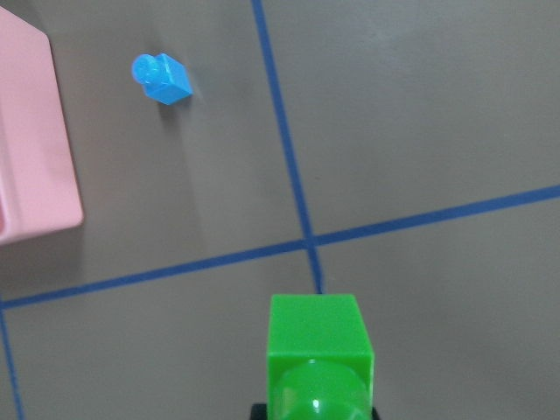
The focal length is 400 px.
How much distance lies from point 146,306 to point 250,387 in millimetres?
138

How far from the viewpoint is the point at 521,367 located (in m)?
0.337

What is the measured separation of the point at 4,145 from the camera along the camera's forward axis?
0.364m

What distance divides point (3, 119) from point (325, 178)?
301 mm

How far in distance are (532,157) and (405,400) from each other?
237 millimetres

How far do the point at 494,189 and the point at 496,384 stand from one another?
0.166m

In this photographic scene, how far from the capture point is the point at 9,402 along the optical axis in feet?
1.589

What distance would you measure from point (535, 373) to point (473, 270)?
0.096 meters

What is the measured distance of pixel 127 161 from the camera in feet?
1.428

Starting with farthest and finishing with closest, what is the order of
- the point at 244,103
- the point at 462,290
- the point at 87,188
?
the point at 87,188 → the point at 244,103 → the point at 462,290

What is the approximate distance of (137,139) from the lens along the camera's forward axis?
0.432 metres

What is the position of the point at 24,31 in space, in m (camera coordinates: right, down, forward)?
(-0.268, -0.186, 0.422)

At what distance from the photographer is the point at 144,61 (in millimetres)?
366

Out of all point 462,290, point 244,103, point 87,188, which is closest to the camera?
point 462,290

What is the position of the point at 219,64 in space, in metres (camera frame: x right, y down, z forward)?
(-0.062, -0.145, 0.406)

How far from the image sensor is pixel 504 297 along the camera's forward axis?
0.340m

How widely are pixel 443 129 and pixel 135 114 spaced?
0.309 metres

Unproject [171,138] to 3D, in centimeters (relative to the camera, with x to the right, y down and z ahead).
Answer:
(-11.5, -7.3, 42.1)

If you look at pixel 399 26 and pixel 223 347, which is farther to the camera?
pixel 223 347

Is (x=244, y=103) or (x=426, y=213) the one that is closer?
(x=426, y=213)

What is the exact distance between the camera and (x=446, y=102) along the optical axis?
35.0 cm

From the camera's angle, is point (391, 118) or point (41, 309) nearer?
point (391, 118)

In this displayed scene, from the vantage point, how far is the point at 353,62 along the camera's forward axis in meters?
0.370
